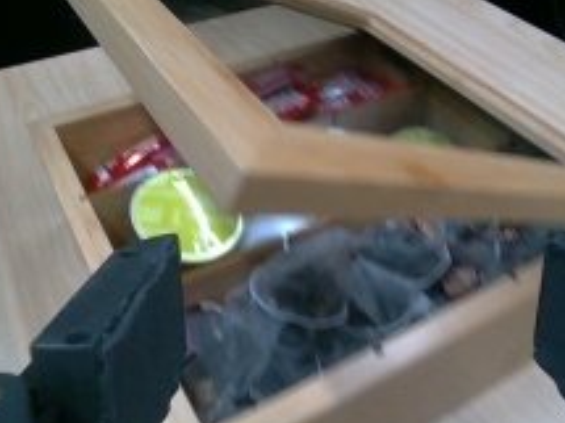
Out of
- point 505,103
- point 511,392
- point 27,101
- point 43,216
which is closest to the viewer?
point 511,392

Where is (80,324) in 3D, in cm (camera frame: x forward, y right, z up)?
(7.0, -2.4, -1.4)

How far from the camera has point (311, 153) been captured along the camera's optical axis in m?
0.15

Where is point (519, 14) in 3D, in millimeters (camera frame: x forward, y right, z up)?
(1602, 674, 560)

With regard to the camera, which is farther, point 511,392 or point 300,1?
point 300,1

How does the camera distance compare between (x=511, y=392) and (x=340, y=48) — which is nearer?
(x=511, y=392)

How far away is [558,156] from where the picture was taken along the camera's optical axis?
28.6 centimetres

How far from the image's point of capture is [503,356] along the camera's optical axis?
25.2 centimetres

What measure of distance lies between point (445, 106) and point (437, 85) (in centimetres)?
1.5

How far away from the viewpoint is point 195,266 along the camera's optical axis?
0.845ft

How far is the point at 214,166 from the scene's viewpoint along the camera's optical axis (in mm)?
135

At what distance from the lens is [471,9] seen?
0.59m

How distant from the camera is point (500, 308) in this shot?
0.22 meters

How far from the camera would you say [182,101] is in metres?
0.15

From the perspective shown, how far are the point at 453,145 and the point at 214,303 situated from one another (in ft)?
0.57

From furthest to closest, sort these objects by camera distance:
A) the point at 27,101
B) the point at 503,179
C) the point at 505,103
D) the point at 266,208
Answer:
the point at 27,101 → the point at 505,103 → the point at 503,179 → the point at 266,208

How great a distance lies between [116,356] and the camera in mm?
69

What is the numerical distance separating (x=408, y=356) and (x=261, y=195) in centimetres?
10.5

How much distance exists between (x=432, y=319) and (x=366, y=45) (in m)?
0.23

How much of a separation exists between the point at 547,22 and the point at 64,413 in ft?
5.80

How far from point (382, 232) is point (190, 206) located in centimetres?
9.1

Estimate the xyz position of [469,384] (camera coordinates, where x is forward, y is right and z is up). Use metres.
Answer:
(0.252, 0.085, -0.078)

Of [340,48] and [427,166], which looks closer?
[427,166]
